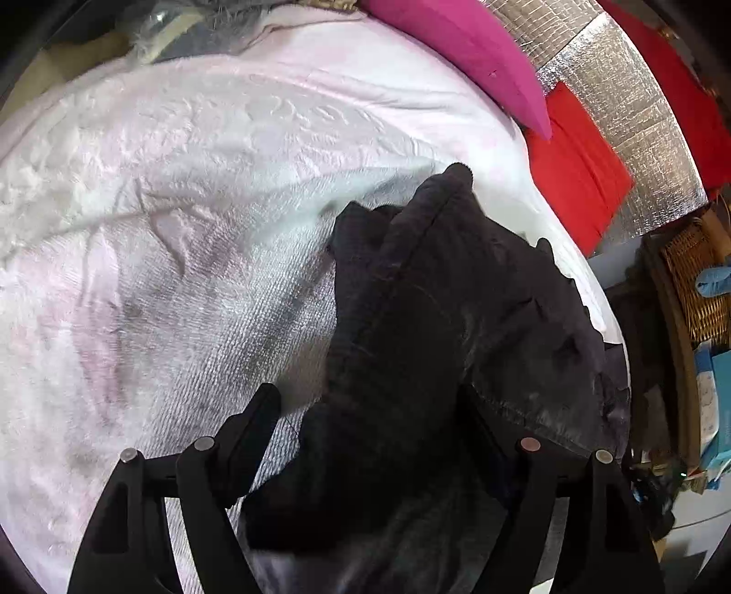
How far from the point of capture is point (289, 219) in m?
0.137

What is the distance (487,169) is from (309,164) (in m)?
0.272

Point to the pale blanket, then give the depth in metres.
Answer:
(191, 219), 0.111 metres

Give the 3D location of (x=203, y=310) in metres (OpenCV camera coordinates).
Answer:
(-0.066, -0.001, 0.102)

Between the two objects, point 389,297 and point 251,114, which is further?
point 251,114

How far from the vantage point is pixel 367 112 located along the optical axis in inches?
9.81

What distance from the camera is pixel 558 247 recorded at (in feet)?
1.267

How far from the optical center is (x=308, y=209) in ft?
0.478

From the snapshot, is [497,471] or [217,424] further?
[217,424]

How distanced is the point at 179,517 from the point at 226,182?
16.4 centimetres

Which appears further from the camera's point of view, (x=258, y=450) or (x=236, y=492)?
(x=258, y=450)

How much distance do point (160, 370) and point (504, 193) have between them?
0.411 meters

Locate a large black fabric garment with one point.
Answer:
[439, 320]

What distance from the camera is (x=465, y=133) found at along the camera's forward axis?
301 mm

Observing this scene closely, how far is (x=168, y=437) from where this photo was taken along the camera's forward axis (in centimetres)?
8.2

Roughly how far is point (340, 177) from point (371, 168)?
0.039 meters

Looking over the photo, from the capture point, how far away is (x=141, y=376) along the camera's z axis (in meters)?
0.084

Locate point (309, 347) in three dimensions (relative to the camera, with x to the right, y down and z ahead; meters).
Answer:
(-0.024, 0.015, 0.122)

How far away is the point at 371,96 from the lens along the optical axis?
263 millimetres
